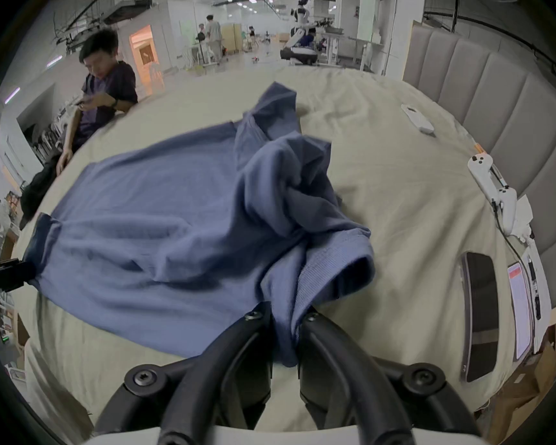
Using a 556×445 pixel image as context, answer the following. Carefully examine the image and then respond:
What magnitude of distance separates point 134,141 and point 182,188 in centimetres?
38.3

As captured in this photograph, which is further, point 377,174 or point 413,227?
point 377,174

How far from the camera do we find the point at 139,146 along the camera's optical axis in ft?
1.192

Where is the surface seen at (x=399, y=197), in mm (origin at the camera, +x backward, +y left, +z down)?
(-213, -165, -35)

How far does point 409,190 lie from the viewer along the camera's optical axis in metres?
0.219

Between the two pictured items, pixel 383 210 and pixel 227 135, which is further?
pixel 227 135

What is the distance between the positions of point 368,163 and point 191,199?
260 mm

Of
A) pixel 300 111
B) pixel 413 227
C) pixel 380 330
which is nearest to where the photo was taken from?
pixel 380 330

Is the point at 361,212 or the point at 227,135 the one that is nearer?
the point at 361,212

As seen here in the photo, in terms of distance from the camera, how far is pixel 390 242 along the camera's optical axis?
0.590ft

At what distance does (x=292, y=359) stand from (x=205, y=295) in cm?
10.3

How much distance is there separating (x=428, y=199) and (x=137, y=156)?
50.4cm

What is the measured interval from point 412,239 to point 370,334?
120 millimetres

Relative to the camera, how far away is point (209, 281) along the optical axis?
0.514ft

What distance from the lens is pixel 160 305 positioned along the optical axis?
14.8cm

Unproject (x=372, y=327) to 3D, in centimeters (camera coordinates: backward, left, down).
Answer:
(-13.5, -8.6, 9.6)

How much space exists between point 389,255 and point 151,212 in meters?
0.298

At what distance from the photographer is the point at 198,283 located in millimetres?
158

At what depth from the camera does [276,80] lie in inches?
21.42

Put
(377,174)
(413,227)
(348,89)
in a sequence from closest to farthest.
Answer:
(413,227) < (377,174) < (348,89)

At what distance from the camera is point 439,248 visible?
16.5 cm

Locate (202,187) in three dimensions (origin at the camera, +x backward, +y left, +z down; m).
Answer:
(-0.226, 0.099, -0.045)

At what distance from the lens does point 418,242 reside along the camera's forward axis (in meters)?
0.174
